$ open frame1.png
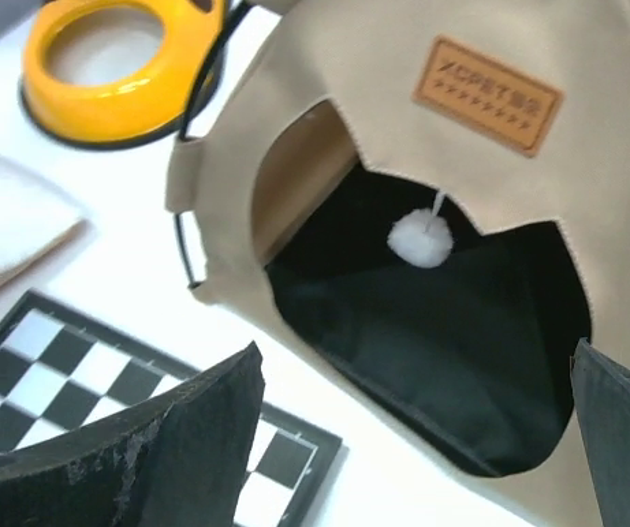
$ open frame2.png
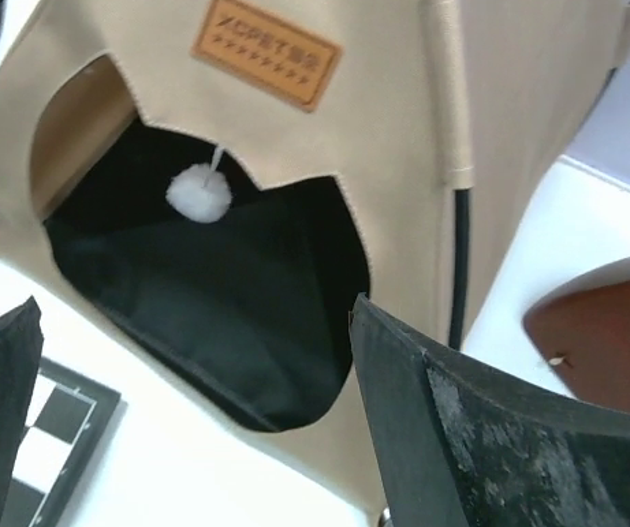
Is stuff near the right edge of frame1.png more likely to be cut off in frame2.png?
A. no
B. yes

A

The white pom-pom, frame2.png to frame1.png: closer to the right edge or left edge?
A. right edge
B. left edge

A

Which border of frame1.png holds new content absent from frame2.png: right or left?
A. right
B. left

B

